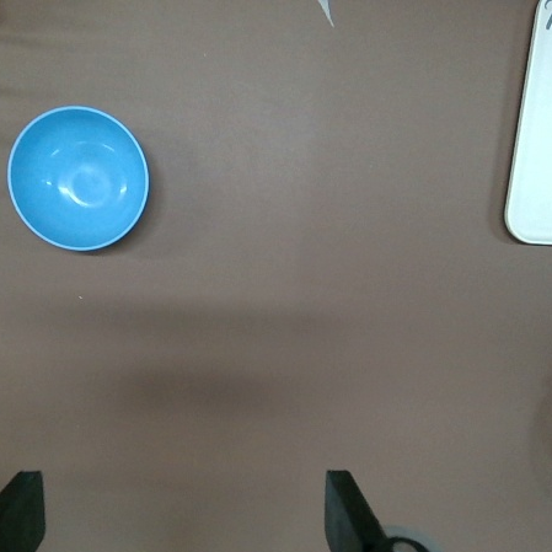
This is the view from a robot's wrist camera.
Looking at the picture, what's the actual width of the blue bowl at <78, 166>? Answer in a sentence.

I'd put it at 13.5 centimeters.

